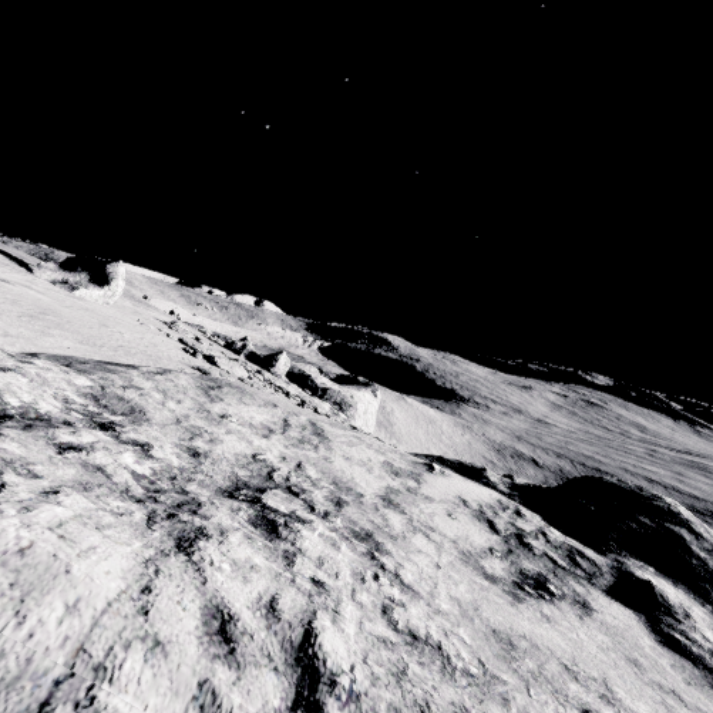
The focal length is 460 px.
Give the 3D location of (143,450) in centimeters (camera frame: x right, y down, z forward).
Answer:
(-290, 128, 660)

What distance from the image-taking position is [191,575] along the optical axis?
4.10 m

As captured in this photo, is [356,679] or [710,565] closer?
[356,679]

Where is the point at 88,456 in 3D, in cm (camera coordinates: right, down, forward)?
(-301, 112, 552)

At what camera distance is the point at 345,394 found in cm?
5338

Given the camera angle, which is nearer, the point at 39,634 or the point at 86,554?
the point at 39,634

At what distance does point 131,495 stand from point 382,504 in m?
4.62

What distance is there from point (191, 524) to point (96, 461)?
1.45 meters

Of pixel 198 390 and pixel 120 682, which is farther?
pixel 198 390

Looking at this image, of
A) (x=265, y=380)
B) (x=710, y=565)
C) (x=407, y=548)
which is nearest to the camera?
(x=407, y=548)

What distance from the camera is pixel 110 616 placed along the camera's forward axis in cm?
340

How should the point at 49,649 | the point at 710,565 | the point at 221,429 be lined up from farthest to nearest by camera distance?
1. the point at 710,565
2. the point at 221,429
3. the point at 49,649

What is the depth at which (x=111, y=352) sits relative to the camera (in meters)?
14.0

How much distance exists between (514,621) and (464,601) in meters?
0.78

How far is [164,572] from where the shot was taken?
402 centimetres

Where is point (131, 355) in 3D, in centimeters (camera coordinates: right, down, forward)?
(-706, -7, 1507)

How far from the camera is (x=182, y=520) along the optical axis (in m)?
5.00

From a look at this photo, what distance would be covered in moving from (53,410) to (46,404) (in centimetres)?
13

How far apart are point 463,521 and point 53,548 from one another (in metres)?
7.52

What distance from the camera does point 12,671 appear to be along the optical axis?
117 inches

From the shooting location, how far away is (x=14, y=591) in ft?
10.5

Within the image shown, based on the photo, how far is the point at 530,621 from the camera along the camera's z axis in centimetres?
667

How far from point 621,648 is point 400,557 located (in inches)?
146
